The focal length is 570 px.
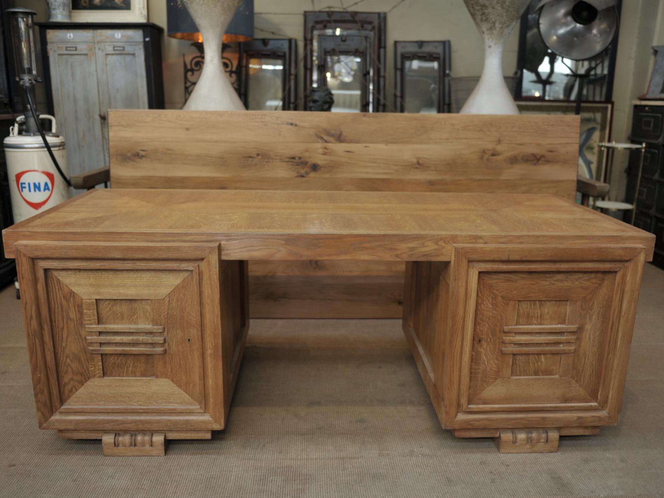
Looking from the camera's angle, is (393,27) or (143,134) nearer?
(143,134)

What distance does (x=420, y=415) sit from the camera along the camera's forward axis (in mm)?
1707

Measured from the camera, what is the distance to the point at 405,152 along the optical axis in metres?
2.15

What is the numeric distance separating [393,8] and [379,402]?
305cm

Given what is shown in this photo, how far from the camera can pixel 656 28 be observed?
3829 millimetres

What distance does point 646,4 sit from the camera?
3.89 m

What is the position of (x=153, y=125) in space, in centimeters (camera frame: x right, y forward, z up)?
(-66, 212, 46)

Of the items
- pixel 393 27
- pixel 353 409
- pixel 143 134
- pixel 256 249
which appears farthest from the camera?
pixel 393 27

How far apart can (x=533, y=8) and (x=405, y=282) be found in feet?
8.77

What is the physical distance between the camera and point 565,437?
5.23 feet

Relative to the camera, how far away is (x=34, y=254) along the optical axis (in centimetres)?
132

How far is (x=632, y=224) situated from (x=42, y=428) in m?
3.62

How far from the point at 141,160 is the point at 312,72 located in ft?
6.48

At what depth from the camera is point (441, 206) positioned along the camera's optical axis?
5.56 ft

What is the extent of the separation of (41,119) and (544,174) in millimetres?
3259

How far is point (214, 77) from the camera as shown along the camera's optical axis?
2.28 metres

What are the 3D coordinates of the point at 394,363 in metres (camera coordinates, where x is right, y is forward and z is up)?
(0.23, 2.07, -0.41)

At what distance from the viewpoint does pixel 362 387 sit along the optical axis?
6.17 feet

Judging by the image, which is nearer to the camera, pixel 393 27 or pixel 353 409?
pixel 353 409

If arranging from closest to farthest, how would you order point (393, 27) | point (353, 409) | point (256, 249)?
point (256, 249), point (353, 409), point (393, 27)

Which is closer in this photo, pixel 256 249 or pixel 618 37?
pixel 256 249

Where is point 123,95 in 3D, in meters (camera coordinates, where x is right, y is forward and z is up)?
(-1.35, 3.70, 0.99)
